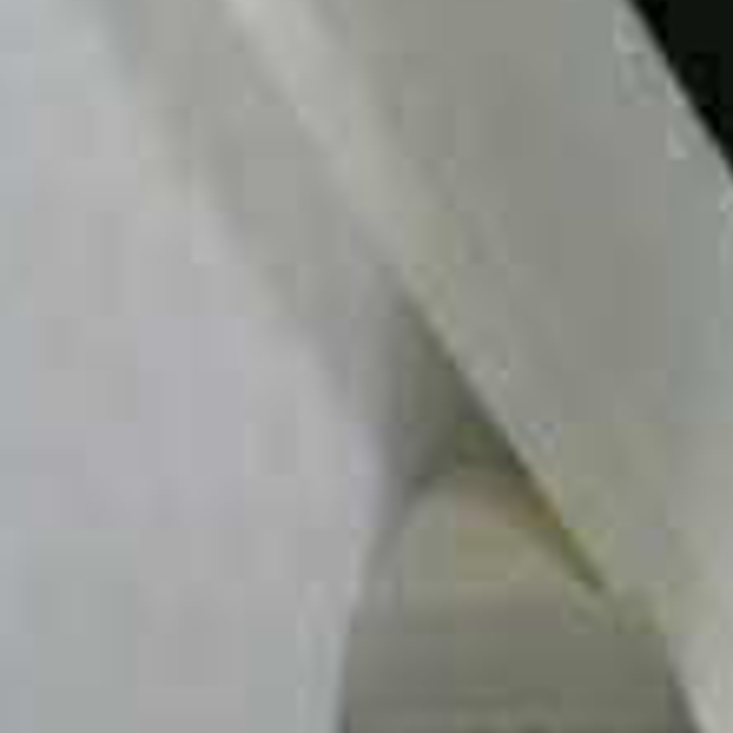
Compute the depth of the point at (201,340) in camera coordinates. Measure in centimetres. Reply in plain English. Depth: 13.6 cm.
Let me know whether the point at (82,128) is farther from the camera than 9 cm. Yes
distance camera the point at (604,399)
Measure in centimetres. Reply in plain English. Somewhere near 10.7 cm.
What's the z-distance of the point at (62,518) from the camera? Measure in centimetres. Reply in plain English. Estimated at 13.9 cm.
Not the pixel distance, the real one: how far is the point at (82,128) from the point at (214,16)? Measure in centimetres. Reply in plain English. Straight line: 1.8 cm.
Find the distance between the point at (214,16) and the camera. Measure in centimetres. Reply in plain English. Its depth is about 13.2 cm.
Depth estimate for the point at (326,227), please. Measure in centimetres. Reply in plain English. Maybe 13.3 cm.
